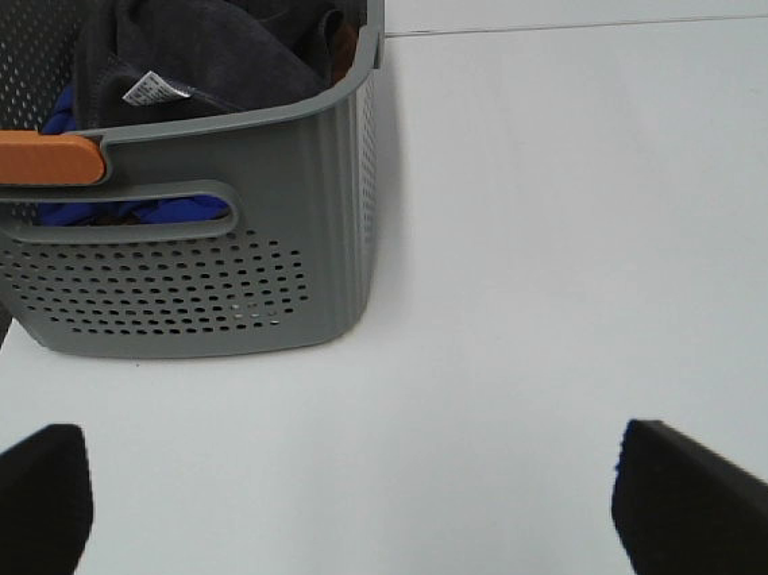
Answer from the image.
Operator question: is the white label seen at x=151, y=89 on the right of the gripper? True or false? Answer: false
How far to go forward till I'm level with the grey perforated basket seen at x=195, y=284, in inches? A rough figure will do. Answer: approximately 10 inches
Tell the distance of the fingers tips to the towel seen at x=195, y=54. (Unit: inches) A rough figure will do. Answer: approximately 17 inches
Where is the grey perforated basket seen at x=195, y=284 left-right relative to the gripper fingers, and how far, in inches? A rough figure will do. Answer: left 3 inches
